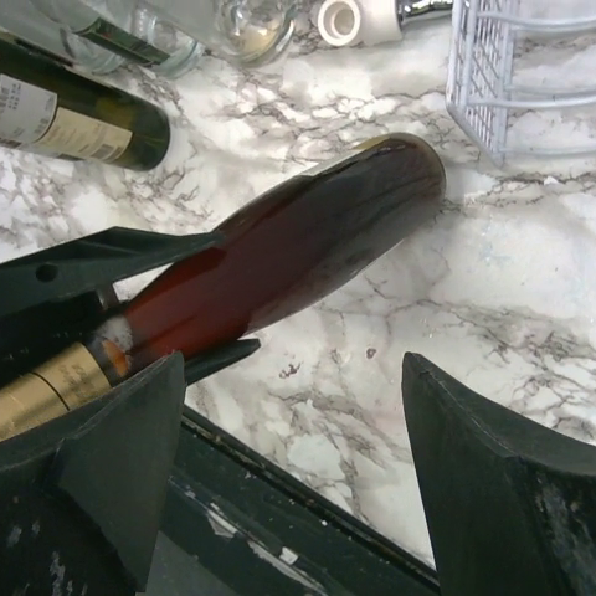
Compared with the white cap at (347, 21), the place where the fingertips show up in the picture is lower.
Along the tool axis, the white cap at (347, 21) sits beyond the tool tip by 0.31m.
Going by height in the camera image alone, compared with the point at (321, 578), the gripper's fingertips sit higher.
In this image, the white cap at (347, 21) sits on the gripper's right.
